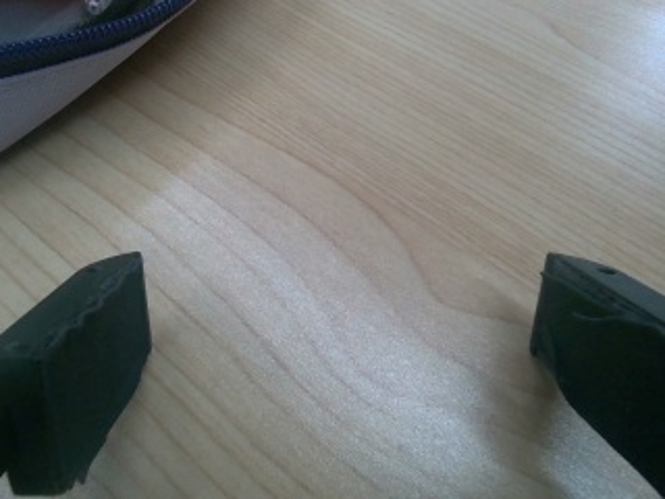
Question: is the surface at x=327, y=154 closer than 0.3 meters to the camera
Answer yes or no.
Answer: Yes.

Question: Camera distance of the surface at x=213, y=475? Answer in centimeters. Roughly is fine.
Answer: 9 centimeters.

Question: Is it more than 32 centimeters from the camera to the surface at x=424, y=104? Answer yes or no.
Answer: No.

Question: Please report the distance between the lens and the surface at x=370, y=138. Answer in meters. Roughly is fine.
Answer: 0.13 meters.

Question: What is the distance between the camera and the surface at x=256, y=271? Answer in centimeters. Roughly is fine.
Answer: 11 centimeters.

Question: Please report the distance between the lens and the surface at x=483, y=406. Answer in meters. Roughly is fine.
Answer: 0.10 meters.

